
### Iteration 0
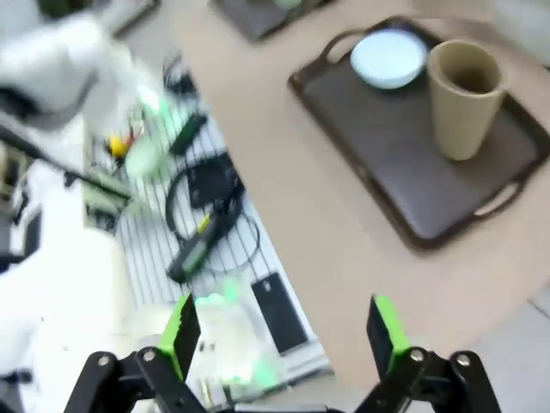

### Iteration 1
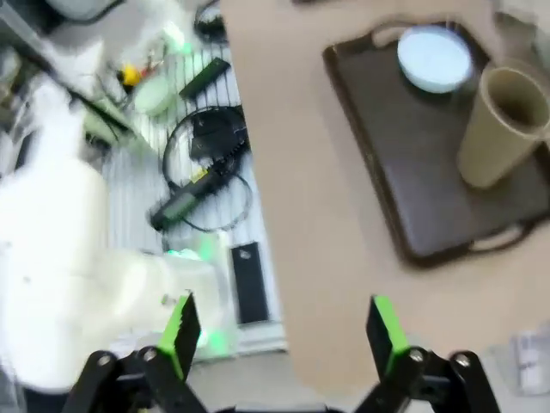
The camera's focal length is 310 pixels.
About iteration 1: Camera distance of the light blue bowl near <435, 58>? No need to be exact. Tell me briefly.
Approximately 15 in.

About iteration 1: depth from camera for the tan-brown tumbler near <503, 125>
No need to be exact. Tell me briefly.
Depth: 9 in.


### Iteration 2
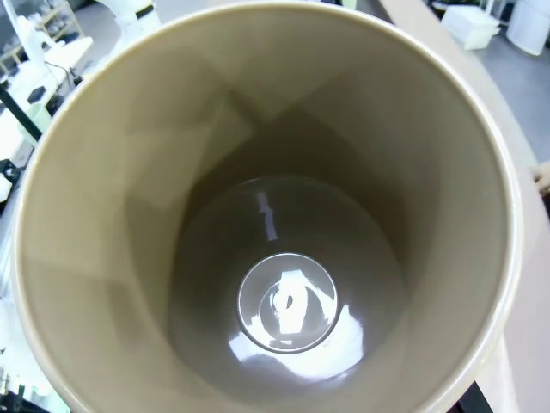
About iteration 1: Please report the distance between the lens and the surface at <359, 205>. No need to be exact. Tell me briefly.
16 in, roughly.

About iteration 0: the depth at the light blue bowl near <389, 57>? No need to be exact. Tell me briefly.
Looks like 17 in.

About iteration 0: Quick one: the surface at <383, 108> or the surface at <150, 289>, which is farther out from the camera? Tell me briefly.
Farther: the surface at <150, 289>

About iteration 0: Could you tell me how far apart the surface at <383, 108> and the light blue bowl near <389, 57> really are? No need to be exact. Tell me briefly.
Around 3 in, point to point.

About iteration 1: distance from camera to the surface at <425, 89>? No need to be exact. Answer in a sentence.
That's 16 in.

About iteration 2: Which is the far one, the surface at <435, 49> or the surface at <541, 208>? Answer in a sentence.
It's the surface at <435, 49>.

